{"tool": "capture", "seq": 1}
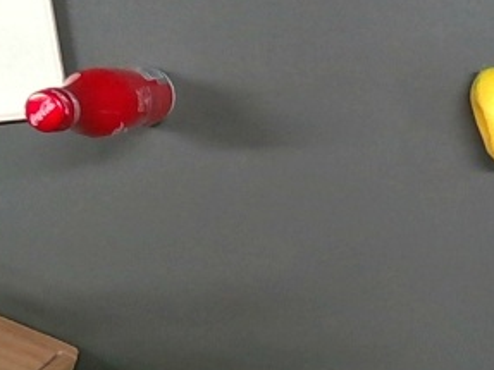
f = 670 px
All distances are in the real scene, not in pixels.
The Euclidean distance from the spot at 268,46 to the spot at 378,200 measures 7 inches.
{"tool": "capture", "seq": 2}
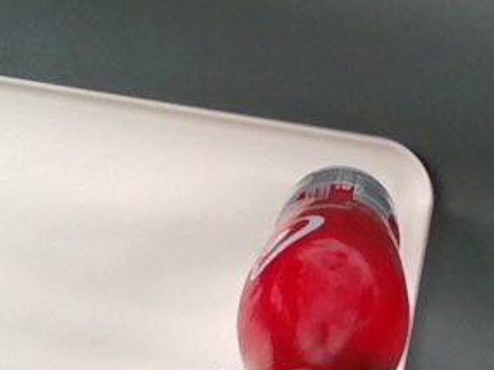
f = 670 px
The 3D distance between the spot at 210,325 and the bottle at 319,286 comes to 11 inches.
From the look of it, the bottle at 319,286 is 7 inches from the camera.
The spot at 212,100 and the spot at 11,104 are 5 inches apart.
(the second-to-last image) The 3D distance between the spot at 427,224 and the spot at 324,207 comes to 4 inches.
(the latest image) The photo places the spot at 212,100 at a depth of 17 inches.
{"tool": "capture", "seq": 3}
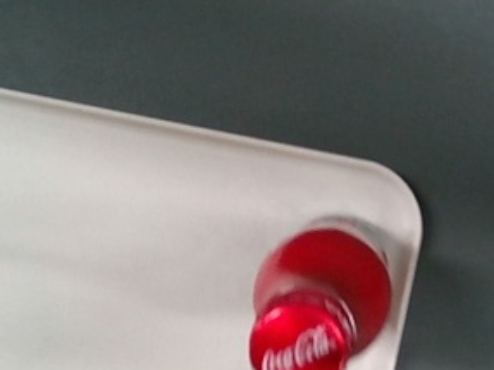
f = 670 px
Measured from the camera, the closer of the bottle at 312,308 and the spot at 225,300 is the bottle at 312,308.
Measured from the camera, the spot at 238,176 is 14 inches away.
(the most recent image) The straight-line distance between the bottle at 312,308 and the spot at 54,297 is 9 inches.
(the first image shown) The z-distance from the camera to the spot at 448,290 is 24 inches.
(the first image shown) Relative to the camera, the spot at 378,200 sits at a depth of 23 inches.
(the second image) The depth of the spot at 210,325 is 17 inches.
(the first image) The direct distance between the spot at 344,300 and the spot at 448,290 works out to 4 inches.
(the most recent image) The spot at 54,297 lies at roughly 15 inches from the camera.
